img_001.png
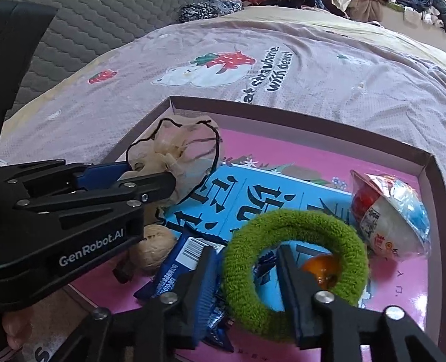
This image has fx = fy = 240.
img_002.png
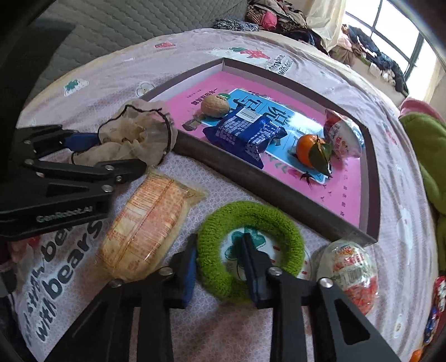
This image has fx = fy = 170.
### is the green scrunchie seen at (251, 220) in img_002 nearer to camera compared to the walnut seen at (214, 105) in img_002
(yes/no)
Yes

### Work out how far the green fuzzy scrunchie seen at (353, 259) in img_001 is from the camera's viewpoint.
Somewhere near 97 millimetres.

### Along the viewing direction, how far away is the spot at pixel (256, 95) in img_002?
232 millimetres, roughly.

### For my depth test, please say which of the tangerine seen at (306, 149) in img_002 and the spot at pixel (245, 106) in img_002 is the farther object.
The spot at pixel (245, 106) in img_002.

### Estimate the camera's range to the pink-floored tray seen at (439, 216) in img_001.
Roughly 134 millimetres.

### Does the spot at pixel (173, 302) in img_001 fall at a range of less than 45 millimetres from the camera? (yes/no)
No

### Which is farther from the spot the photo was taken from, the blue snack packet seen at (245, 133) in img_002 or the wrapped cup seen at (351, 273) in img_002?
The blue snack packet, it's more distant.

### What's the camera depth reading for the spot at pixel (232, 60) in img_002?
Looks like 249 millimetres.

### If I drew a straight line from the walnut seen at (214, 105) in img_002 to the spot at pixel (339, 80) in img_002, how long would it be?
534 millimetres

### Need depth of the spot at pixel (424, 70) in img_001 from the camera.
That's 374 millimetres.

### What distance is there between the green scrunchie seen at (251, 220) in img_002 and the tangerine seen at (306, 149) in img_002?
Around 96 millimetres, point to point.

